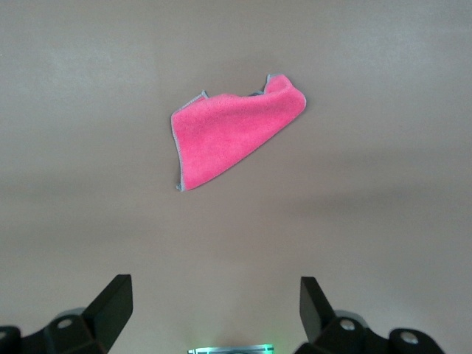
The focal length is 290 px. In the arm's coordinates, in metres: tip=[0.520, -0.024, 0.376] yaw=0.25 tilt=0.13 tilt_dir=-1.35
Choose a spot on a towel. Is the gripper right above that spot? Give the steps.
Towel: pixel (218, 129)
Going straight down, the gripper lands at: (230, 162)
Gap right in the image ≈ -0.020 m
Gap up in the image ≈ 0.060 m
Image right, in the arm's axes = (cos(yaw), sin(yaw)) = (cos(0.25), sin(0.25)) = (0.969, 0.247)
Image up, in the arm's axes = (-sin(yaw), cos(yaw)) = (-0.247, 0.969)
Move = gap right × image right + gap up × image up = -0.020 × (0.969, 0.247) + 0.060 × (-0.247, 0.969) = (-0.034, 0.053) m
New position = tip + move = (0.520, -0.024) + (-0.034, 0.053) = (0.486, 0.029) m
Distance to move = √((-0.034)² + 0.053²) = 0.063 m
Lined up (within 0.02 m)? 0.063 ≥ 0.02, so no
